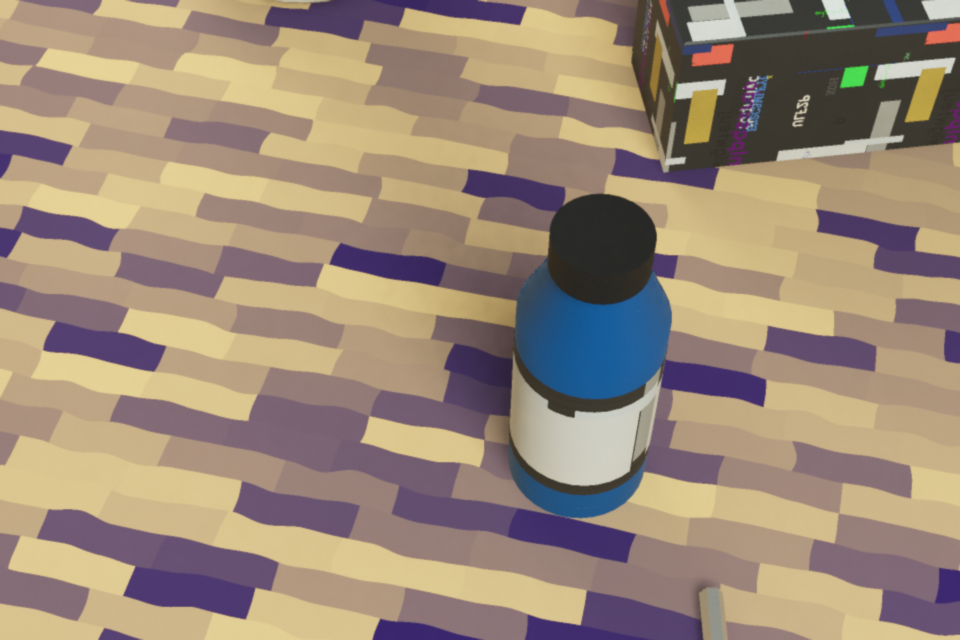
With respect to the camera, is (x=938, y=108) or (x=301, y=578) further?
(x=938, y=108)

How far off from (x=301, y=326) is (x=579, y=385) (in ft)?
0.469

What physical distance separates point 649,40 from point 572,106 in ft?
0.141

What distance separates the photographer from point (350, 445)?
20.66 inches

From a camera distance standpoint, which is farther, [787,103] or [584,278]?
[787,103]

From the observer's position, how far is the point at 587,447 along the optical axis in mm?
474

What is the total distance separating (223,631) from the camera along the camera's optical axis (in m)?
0.483

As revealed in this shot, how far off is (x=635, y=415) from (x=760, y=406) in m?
0.085

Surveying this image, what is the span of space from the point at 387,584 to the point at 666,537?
9.3 centimetres

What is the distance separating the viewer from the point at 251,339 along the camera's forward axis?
0.551 m

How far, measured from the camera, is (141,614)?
0.486 m

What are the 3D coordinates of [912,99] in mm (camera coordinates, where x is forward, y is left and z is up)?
(589, -166, 84)

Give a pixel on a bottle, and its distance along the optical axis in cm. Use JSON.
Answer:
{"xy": [588, 360], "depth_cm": 44.1}

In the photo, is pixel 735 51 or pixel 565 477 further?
pixel 735 51

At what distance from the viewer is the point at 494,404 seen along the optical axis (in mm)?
536

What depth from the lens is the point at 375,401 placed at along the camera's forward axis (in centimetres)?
53.6

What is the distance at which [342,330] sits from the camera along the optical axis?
1.819 feet

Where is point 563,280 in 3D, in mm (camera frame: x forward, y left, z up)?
(429, -23, 11)
